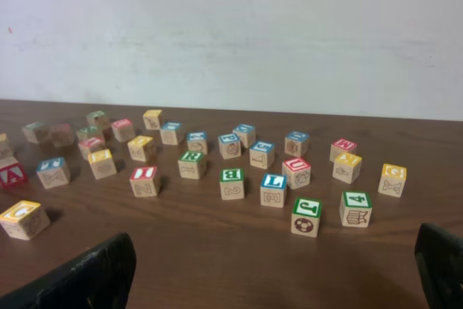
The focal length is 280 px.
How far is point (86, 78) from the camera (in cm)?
65.5
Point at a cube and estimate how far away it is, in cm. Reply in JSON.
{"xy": [24, 220], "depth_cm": 30.6}
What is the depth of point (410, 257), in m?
0.29
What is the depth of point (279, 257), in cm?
29.3
